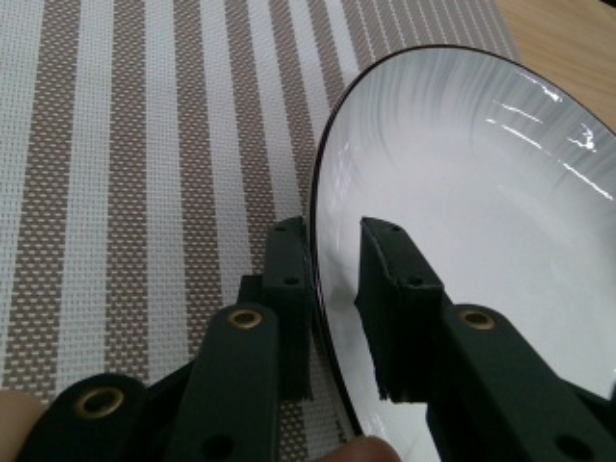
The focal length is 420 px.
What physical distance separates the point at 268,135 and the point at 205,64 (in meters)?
0.038

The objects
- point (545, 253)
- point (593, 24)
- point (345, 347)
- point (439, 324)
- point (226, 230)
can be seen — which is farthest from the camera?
point (593, 24)

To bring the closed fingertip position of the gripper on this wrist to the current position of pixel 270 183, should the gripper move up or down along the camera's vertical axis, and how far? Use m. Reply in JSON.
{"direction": "up", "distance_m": 0.025}

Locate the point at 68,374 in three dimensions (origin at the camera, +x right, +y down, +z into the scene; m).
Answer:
(-0.062, 0.037, 0.105)

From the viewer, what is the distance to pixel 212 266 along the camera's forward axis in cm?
13.4

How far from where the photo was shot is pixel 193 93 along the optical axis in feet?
0.514

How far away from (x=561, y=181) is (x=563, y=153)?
1.2 cm

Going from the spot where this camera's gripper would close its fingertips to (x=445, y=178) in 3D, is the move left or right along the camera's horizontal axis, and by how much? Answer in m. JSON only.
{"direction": "right", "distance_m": 0.047}

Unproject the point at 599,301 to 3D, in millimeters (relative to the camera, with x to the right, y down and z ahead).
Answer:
(116, 28, 169)

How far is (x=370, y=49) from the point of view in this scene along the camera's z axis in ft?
0.718

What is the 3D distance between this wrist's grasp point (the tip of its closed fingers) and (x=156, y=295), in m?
0.053

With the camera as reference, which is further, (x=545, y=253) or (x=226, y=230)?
(x=545, y=253)

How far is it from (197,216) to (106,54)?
68mm

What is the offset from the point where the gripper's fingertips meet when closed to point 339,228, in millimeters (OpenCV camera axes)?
(2, -8, 3)

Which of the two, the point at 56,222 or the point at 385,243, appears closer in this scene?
the point at 385,243

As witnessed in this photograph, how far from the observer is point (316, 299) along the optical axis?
3.16 inches

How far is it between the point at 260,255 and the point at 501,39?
0.258 metres

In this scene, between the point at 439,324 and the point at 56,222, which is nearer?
the point at 439,324

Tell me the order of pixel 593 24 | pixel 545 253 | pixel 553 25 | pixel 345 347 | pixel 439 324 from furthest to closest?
pixel 593 24, pixel 553 25, pixel 545 253, pixel 345 347, pixel 439 324

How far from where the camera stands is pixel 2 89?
0.125m

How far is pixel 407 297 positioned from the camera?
0.072 metres

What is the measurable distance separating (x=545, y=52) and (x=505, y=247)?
235mm

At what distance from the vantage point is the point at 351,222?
0.123 meters

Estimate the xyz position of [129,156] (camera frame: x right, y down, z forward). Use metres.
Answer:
(-0.059, -0.024, 0.135)

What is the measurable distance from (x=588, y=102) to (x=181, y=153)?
1.043ft

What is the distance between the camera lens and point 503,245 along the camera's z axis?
0.544 feet

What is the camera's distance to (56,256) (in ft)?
0.374
